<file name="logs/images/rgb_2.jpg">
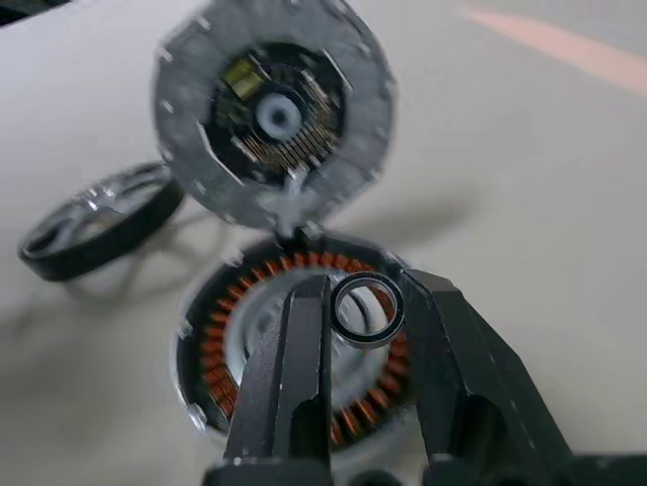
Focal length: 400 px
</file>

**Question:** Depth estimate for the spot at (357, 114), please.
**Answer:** 15.9cm

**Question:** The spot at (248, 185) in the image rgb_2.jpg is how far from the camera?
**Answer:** 16.2cm

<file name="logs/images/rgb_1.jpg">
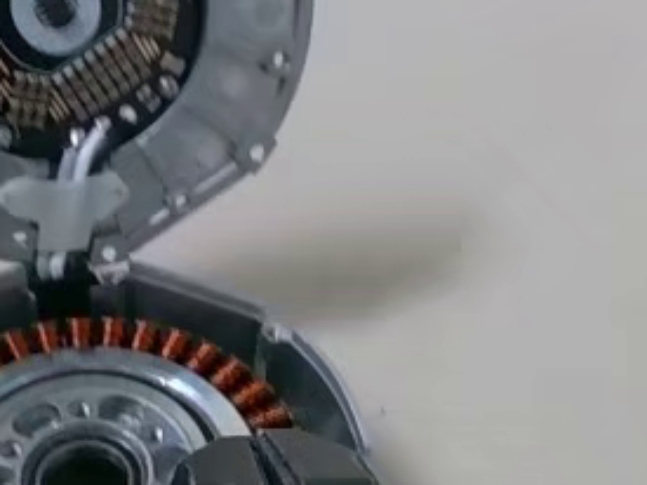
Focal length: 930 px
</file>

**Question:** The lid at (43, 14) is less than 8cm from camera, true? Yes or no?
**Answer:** No

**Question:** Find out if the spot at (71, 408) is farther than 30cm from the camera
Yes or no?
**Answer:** No

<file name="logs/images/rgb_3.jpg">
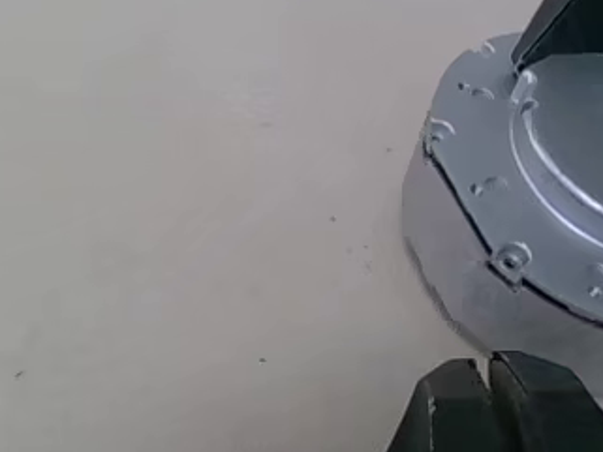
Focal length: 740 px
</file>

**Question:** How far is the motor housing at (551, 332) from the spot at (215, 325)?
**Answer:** 7.1cm

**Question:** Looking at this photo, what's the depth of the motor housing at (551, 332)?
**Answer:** 14.1cm

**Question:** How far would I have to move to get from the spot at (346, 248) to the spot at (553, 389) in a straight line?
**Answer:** 10.6cm

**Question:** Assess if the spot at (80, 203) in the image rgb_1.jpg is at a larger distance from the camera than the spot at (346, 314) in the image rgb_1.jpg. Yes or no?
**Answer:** No

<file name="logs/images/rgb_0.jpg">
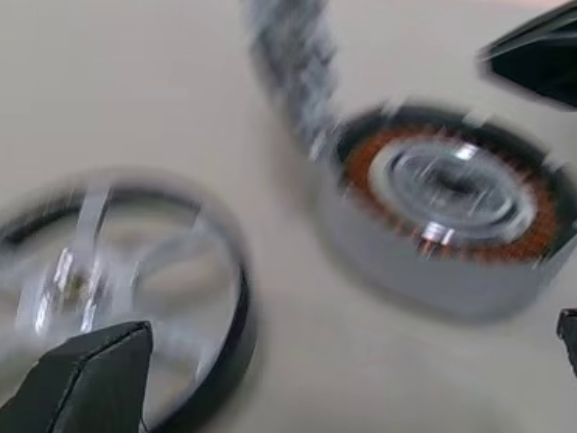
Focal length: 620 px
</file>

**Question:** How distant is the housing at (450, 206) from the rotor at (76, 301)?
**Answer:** 11.7cm

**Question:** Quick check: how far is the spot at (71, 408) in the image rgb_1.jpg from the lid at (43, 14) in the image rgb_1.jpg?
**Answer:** 6.9cm

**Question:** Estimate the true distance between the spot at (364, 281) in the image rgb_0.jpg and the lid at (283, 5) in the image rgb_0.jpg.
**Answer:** 8.9cm

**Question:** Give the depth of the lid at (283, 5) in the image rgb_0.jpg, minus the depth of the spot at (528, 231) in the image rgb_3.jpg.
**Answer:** 2.5cm

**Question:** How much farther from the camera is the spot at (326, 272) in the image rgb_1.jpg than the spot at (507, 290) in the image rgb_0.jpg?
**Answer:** 3.7cm

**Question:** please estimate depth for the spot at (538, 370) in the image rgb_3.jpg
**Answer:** 8.2cm

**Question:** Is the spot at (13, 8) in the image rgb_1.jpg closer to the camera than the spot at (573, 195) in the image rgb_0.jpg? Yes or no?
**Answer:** Yes

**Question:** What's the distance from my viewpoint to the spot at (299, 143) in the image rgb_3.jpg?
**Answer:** 20.1cm

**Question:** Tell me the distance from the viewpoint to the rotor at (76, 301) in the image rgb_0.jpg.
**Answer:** 14.9cm

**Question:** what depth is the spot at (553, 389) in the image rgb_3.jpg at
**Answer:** 7.5cm

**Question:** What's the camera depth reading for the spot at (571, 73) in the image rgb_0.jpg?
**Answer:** 18.9cm

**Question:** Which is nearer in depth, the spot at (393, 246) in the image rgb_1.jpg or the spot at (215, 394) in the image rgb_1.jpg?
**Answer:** The spot at (215, 394) in the image rgb_1.jpg

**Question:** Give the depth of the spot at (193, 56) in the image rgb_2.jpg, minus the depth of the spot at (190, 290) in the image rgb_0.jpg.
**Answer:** -2.8cm

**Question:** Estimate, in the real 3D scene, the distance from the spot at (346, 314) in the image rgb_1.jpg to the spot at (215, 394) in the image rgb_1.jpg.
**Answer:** 5.9cm

